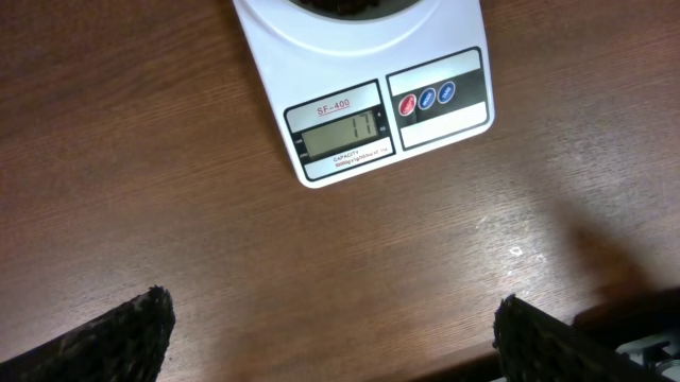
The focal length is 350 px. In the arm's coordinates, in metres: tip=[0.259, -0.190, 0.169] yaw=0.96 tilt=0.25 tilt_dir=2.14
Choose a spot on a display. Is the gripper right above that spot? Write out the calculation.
Display: at (351, 131)
Spot straight below the gripper: (317, 188)
Error right in the picture ≈ 0.025 m
Error up in the picture ≈ 0.042 m
Picture right, in the arm's axes = (cos(yaw), sin(yaw)) = (cos(0.96), sin(0.96)) = (0.574, 0.819)
Picture up, in the arm's axes = (-sin(yaw), cos(yaw)) = (-0.819, 0.574)
Move = error right × picture right + error up × picture up = 0.025 × (0.574, 0.819) + 0.042 × (-0.819, 0.574) = (-0.020, 0.045) m
New position = tip + move = (0.259, -0.190) + (-0.020, 0.045) = (0.239, -0.145) m
Distance to move = √((-0.020)² + 0.045²) = 0.049 m
Lined up (within 0.02 m)? 0.049 ≥ 0.02, so no
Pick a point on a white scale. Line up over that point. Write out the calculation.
White scale: at (376, 75)
Spot straight below the gripper: (317, 188)
Error right in the picture ≈ 0.040 m
Error up in the picture ≈ 0.079 m
Picture right, in the arm's axes = (cos(yaw), sin(yaw)) = (cos(0.96), sin(0.96)) = (0.574, 0.819)
Picture up, in the arm's axes = (-sin(yaw), cos(yaw)) = (-0.819, 0.574)
Move = error right × picture right + error up × picture up = 0.040 × (0.574, 0.819) + 0.079 × (-0.819, 0.574) = (-0.042, 0.078) m
New position = tip + move = (0.259, -0.190) + (-0.042, 0.078) = (0.217, -0.112) m
Distance to move = √((-0.042)² + 0.078²) = 0.089 m
Already lined up (within 0.02 m)? 0.089 ≥ 0.02, so no
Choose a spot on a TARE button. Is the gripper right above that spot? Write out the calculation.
TARE button: at (426, 101)
Spot straight below the gripper: (317, 188)
Error right in the picture ≈ 0.078 m
Error up in the picture ≈ 0.063 m
Picture right, in the arm's axes = (cos(yaw), sin(yaw)) = (cos(0.96), sin(0.96)) = (0.574, 0.819)
Picture up, in the arm's axes = (-sin(yaw), cos(yaw)) = (-0.819, 0.574)
Move = error right × picture right + error up × picture up = 0.078 × (0.574, 0.819) + 0.063 × (-0.819, 0.574) = (-0.007, 0.100) m
New position = tip + move = (0.259, -0.190) + (-0.007, 0.100) = (0.252, -0.090) m
Distance to move = √((-0.007)² + 0.100²) = 0.100 m
Lined up (within 0.02 m)? 0.100 ≥ 0.02, so no
